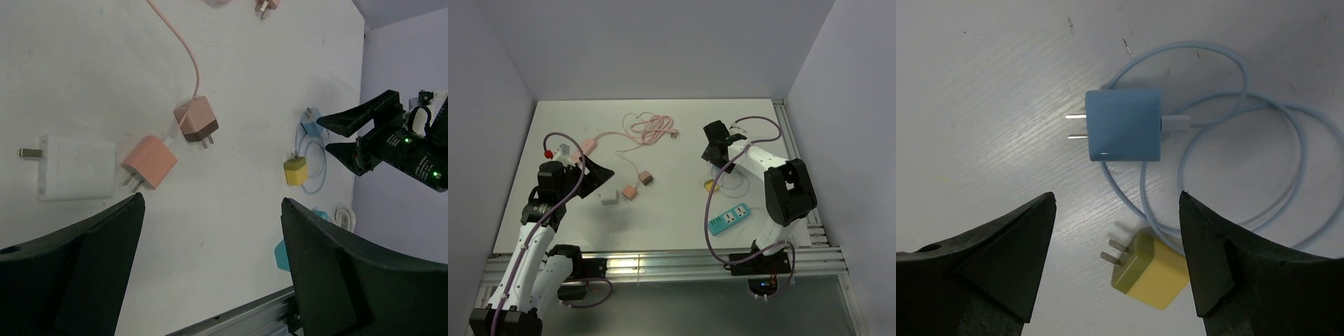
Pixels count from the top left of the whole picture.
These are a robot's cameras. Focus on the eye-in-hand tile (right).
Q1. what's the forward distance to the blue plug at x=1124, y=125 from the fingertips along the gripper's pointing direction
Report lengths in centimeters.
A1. Roughly 3.3 centimeters

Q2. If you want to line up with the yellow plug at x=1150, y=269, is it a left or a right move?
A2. Right

